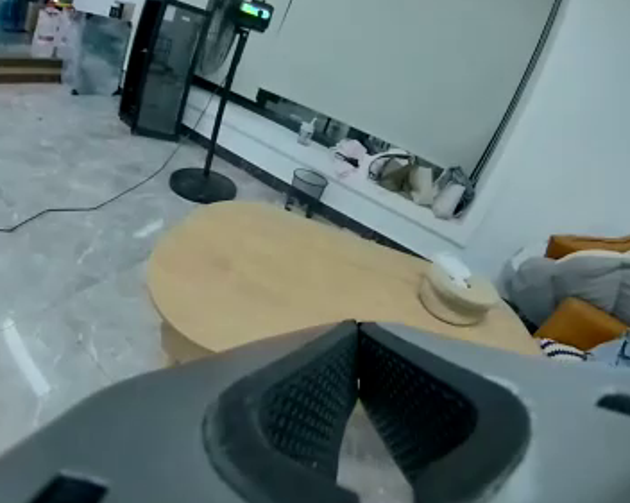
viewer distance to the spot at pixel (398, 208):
157 cm
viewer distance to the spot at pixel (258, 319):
47 cm
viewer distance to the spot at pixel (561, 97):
94 cm
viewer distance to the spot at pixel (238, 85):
187 cm
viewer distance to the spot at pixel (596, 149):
95 cm
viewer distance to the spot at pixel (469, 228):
145 cm
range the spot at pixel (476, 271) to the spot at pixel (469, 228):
29 cm
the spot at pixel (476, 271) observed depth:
152 cm
